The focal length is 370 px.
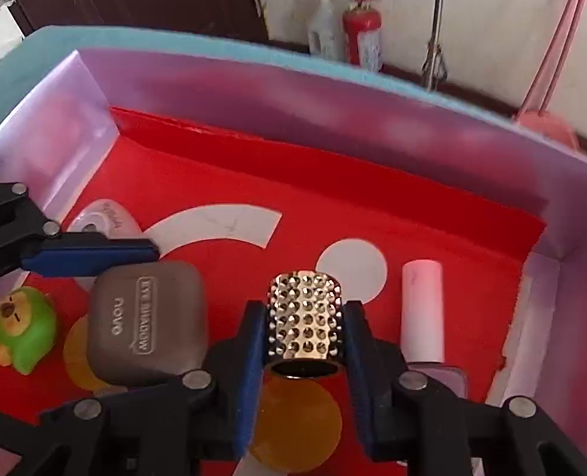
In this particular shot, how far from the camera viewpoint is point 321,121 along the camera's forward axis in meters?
0.149

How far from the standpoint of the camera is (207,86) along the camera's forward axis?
162 mm

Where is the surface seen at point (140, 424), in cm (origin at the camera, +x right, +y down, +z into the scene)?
(-3.3, 4.1, 6.8)

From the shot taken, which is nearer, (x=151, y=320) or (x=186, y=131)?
(x=151, y=320)

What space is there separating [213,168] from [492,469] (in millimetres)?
187

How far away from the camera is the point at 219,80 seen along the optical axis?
15.6 centimetres

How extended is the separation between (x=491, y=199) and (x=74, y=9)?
931 millimetres

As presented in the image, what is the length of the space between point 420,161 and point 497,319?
75 millimetres

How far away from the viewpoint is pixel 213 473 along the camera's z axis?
0.425ft

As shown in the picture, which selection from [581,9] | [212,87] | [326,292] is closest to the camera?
[326,292]

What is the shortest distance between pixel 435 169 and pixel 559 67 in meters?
1.030

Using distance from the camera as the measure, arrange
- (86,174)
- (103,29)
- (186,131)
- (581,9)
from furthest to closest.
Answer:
(581,9)
(103,29)
(86,174)
(186,131)

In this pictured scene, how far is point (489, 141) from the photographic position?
4.57 inches

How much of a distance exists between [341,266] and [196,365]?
0.078 m

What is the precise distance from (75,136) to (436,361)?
0.253 meters

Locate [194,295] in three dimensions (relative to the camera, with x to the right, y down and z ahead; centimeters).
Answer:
(-3.5, 2.1, 12.6)

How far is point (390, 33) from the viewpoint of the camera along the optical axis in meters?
1.053

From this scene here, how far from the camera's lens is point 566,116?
903mm

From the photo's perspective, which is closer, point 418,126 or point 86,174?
point 418,126

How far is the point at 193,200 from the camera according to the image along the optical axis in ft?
0.634

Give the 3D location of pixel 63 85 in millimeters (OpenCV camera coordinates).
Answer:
(-152, -97, 190)

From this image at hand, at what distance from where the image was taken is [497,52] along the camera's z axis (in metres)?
0.888

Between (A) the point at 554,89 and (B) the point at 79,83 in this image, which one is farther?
(A) the point at 554,89
